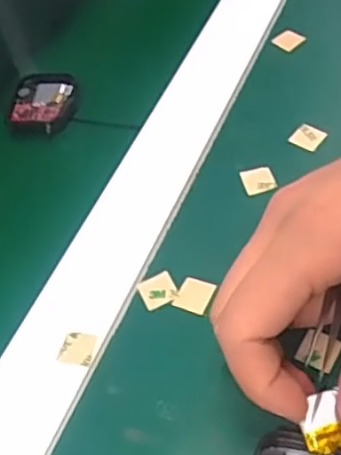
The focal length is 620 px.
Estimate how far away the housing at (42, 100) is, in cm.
36.5
